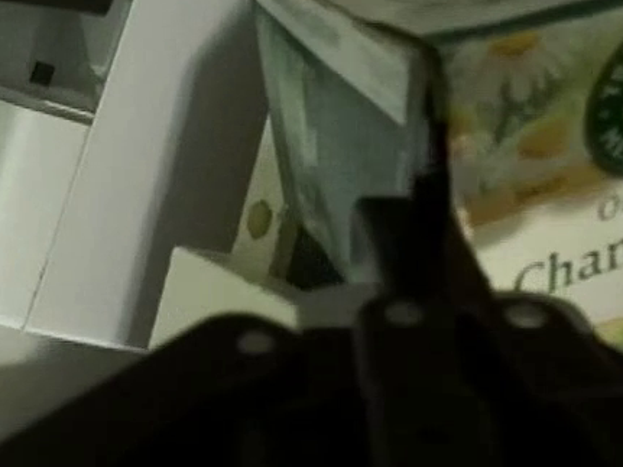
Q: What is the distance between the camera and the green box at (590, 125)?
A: 17.2 cm
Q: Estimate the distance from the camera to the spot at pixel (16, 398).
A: 67.3 cm
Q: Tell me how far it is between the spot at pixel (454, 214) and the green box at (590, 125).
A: 2.8 cm
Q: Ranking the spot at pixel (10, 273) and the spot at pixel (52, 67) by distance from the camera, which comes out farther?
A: The spot at pixel (52, 67)
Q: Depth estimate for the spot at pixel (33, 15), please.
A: 46.2 cm
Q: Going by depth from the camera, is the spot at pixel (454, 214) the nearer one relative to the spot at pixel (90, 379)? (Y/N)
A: Y
